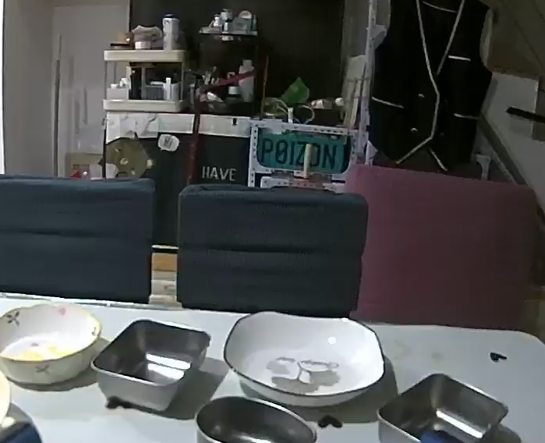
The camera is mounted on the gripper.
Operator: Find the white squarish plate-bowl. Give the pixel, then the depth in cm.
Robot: <304, 358>, 75 centimeters
